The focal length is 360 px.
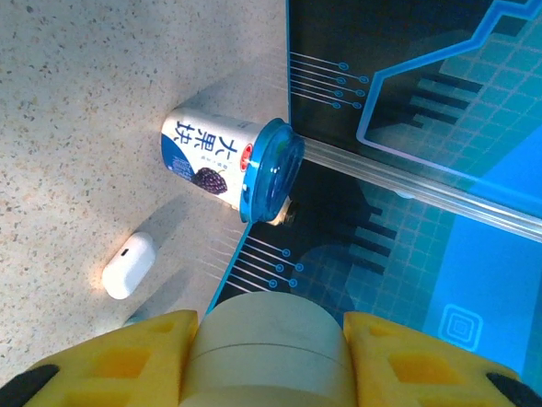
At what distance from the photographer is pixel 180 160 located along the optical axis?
0.315 meters

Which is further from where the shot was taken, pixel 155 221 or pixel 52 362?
pixel 155 221

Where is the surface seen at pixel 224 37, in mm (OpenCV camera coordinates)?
(-47, -168, 359)

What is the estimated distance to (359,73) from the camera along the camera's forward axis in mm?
602

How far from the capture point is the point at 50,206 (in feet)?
0.737

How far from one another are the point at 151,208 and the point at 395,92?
0.464 meters

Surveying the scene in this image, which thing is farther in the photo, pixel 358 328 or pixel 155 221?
pixel 155 221

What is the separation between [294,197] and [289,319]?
773 mm

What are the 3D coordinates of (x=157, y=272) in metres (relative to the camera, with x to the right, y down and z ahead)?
(-0.132, 0.080, 0.416)

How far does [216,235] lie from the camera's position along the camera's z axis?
57.3 cm

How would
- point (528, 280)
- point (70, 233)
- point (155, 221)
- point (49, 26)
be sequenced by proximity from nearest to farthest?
1. point (49, 26)
2. point (70, 233)
3. point (155, 221)
4. point (528, 280)

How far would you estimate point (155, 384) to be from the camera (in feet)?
0.191

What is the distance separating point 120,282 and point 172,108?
0.519 ft

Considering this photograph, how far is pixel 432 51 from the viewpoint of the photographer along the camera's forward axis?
1.669ft

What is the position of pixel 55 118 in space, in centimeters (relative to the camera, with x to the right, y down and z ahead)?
(-12.5, -4.9, 20.4)

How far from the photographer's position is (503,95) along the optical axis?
1.732 ft

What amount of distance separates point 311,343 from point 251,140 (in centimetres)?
22.3

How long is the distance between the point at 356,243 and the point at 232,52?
537 mm

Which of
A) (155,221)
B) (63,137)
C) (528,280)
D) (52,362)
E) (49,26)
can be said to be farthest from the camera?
(528,280)

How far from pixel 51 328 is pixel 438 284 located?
0.717 metres

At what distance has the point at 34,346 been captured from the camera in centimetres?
25.8

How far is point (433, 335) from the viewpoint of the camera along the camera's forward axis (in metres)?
0.725

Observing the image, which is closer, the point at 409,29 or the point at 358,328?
the point at 358,328
